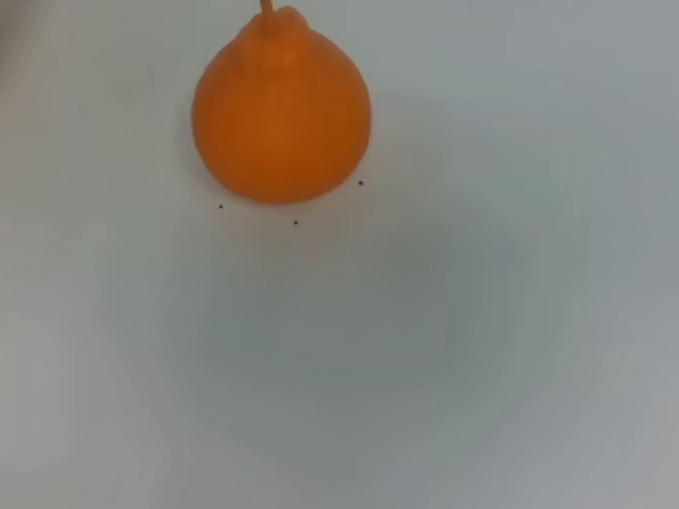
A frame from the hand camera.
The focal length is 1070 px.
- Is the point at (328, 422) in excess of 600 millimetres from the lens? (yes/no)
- No
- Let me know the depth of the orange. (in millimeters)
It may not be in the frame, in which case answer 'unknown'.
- It's about 455 millimetres away.
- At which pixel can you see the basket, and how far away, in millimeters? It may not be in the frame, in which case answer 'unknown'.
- unknown
